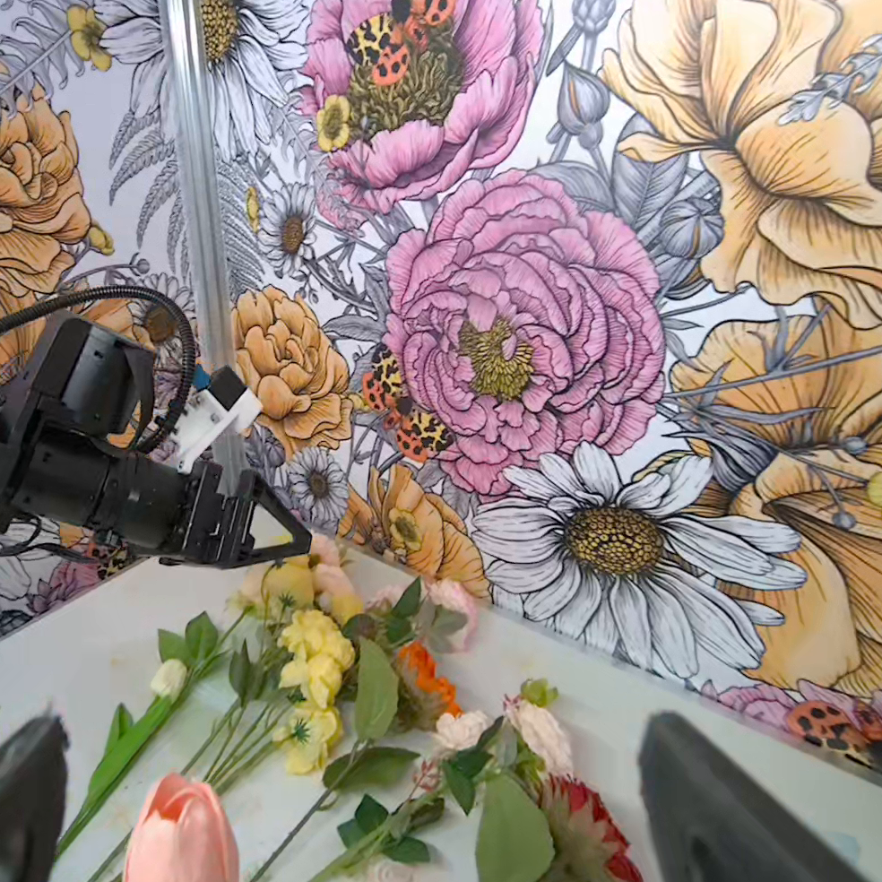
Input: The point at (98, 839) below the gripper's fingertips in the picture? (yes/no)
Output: yes
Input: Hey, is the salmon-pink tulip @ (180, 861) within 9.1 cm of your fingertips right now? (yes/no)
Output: no
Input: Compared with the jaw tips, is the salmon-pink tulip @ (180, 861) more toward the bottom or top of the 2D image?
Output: bottom
